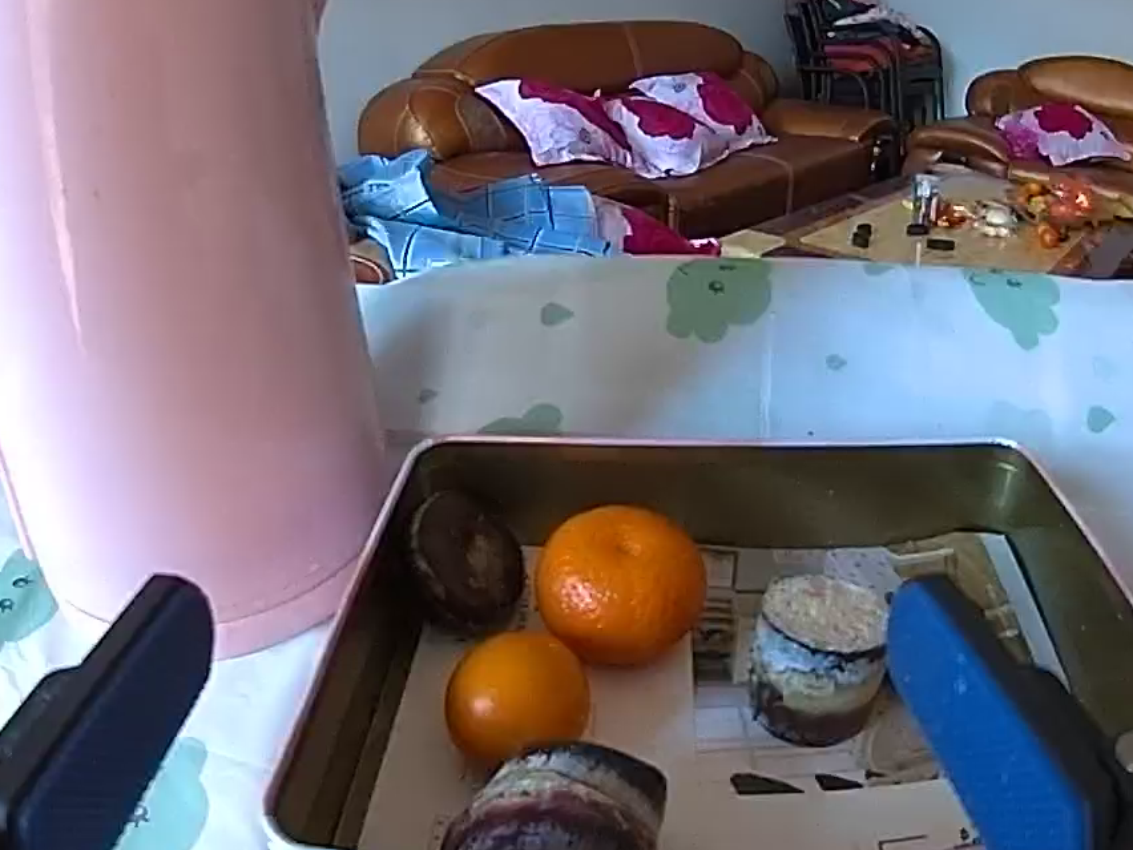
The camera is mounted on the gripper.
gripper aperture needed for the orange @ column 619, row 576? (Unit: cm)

The orange @ column 619, row 576: about 4.6cm.

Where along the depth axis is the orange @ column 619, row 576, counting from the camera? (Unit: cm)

Estimated at 20.9cm.

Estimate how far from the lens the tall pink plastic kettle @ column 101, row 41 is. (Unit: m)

I'd estimate 0.165m.

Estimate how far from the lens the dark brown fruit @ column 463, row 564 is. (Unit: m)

Looks like 0.222m.

